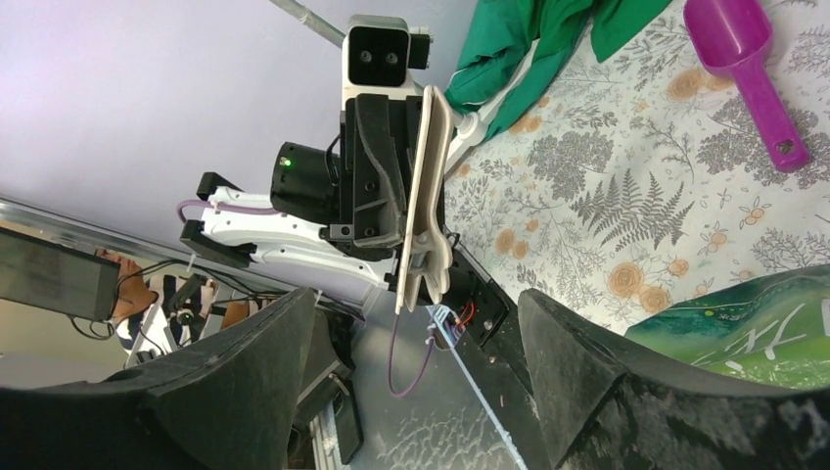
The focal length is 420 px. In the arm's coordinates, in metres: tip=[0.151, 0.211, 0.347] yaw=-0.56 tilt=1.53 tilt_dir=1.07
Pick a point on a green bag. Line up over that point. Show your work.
Green bag: at (748, 332)
Spot straight below the gripper: (798, 420)
Error right in the image ≈ 0.038 m (measured parallel to the ground, though from here the point appears left of the landing spot)
Error up in the image ≈ 0.016 m
Image right, in the arm's axes = (cos(yaw), sin(yaw)) = (cos(-0.56), sin(-0.56)) = (0.847, -0.531)
Image up, in the arm's axes = (-sin(yaw), cos(yaw)) = (0.531, 0.847)
Move = error right × image right + error up × image up = 0.038 × (0.847, -0.531) + 0.016 × (0.531, 0.847) = (0.041, -0.007) m
Goal = tip + move = (0.151, 0.211) + (0.041, -0.007) = (0.192, 0.204) m
Length of the move = √(0.041² + (-0.007)²) = 0.042 m
Already lined up (within 0.02 m)? 0.042 ≥ 0.02, so no
